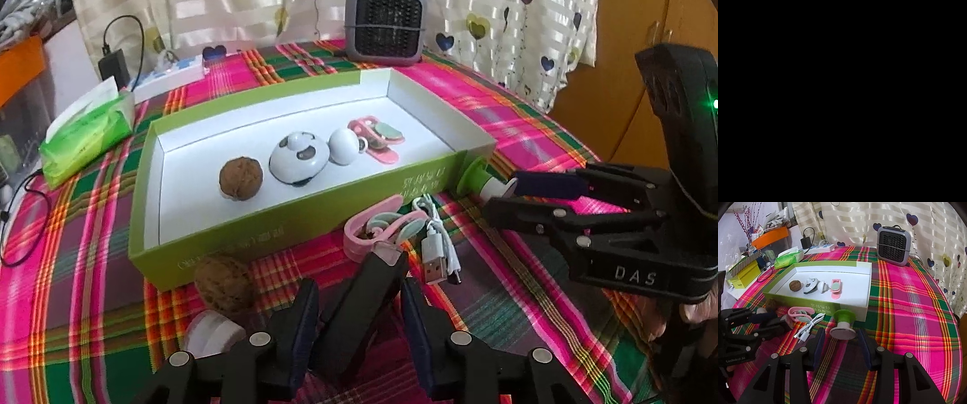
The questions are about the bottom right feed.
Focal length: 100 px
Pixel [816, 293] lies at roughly 0.210 meters from the camera.
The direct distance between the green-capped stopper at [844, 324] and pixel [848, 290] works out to 0.101 meters.
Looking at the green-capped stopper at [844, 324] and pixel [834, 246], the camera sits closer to the green-capped stopper at [844, 324].
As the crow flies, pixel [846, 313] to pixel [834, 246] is 0.445 meters.
